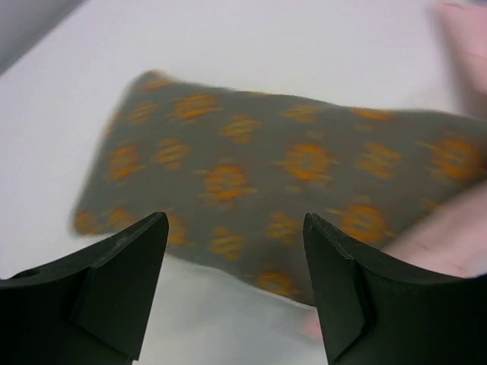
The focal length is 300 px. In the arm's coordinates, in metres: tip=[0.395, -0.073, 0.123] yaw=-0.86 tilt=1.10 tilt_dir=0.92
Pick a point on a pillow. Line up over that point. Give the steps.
Pillow: pixel (236, 163)
Where the gripper would land: (271, 224)
Gap right in the picture ≈ -0.024 m
Gap up in the picture ≈ 0.044 m
Picture right, in the arm's axes = (cos(yaw), sin(yaw)) = (cos(-0.86), sin(-0.86)) = (0.652, -0.758)
Picture up, in the arm's axes = (-sin(yaw), cos(yaw)) = (0.758, 0.652)
Move = gap right · picture right + gap up · picture up = -0.024 · (0.652, -0.758) + 0.044 · (0.758, 0.652) = (0.018, 0.047) m
Goal = tip + move = (0.395, -0.073) + (0.018, 0.047) = (0.413, -0.026) m
Length of the move = √(0.018² + 0.047²) = 0.050 m
Lined up already (within 0.02 m)? 0.050 ≥ 0.02, so no
